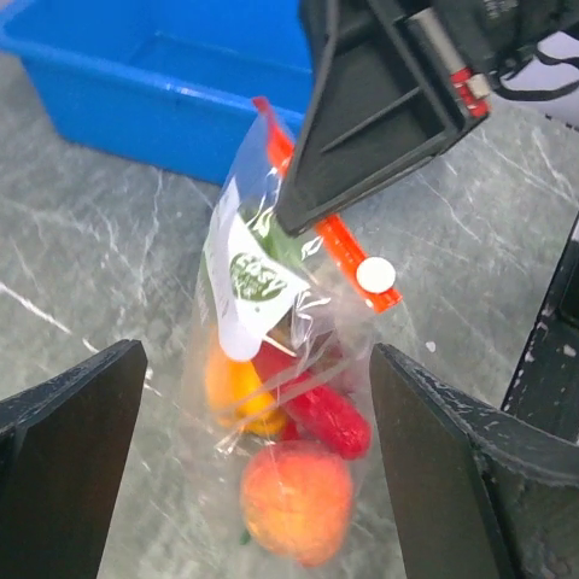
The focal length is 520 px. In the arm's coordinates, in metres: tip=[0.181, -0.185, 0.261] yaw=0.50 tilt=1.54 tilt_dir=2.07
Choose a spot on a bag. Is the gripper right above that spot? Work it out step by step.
Bag: at (275, 443)
Going straight down, the gripper lands at: (240, 510)
Offset right in the picture ≈ 0.018 m
Offset up in the picture ≈ 0.036 m
Picture right, in the arm's axes = (cos(yaw), sin(yaw)) = (cos(0.50), sin(0.50)) = (0.878, 0.479)
Picture up, in the arm's axes = (-sin(yaw), cos(yaw)) = (-0.479, 0.878)
Move = offset right · picture right + offset up · picture up = 0.018 · (0.878, 0.479) + 0.036 · (-0.479, 0.878) = (-0.001, 0.040) m
Target = tip + move = (0.181, -0.185) + (-0.001, 0.040) = (0.180, -0.145) m
Distance to move = √((-0.001)² + 0.040²) = 0.040 m
Lined up (within 0.02 m)? 0.040 ≥ 0.02, so no
